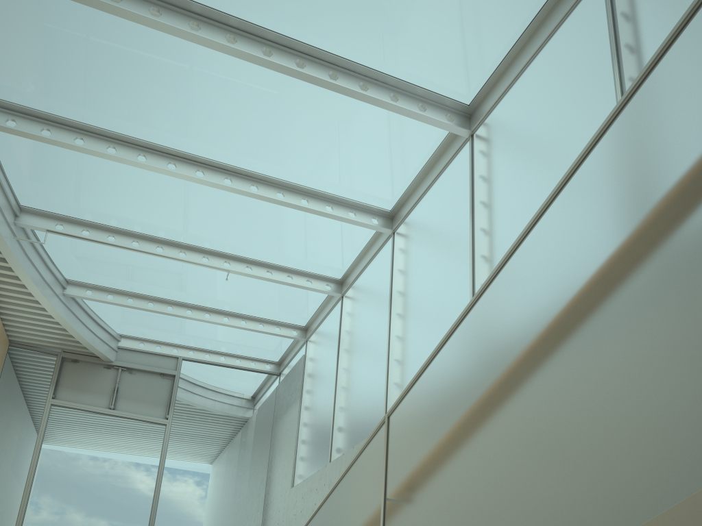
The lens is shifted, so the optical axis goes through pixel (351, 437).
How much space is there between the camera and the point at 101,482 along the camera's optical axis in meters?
9.89

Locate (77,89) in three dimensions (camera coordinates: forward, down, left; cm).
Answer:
(548, -327, 257)

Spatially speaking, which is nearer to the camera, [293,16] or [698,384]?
[698,384]

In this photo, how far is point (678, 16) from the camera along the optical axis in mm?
3431

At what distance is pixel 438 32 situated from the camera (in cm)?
489

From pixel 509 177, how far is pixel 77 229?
5.44 meters

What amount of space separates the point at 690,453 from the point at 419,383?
1.18 metres

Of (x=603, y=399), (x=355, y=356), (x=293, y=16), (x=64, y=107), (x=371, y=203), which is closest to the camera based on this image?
(x=603, y=399)

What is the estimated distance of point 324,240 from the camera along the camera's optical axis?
773cm

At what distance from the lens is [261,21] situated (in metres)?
4.81

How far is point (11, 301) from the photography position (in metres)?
8.49

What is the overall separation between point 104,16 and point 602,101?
400 cm

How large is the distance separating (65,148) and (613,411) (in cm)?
683

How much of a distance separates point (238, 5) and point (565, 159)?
2.89 m

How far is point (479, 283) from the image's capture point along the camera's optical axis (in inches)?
198

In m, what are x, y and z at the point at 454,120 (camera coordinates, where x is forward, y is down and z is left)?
(5.62, -3.06, -1.00)

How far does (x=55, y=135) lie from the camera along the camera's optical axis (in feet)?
19.1

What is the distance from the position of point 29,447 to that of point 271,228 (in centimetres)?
557

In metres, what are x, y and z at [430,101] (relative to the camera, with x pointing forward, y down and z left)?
(5.54, -3.19, -0.75)

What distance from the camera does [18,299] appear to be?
8.49 metres

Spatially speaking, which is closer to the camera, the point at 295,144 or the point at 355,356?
the point at 295,144

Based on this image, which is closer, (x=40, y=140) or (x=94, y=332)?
(x=40, y=140)

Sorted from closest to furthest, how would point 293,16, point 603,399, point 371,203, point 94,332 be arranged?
point 603,399 < point 293,16 < point 371,203 < point 94,332
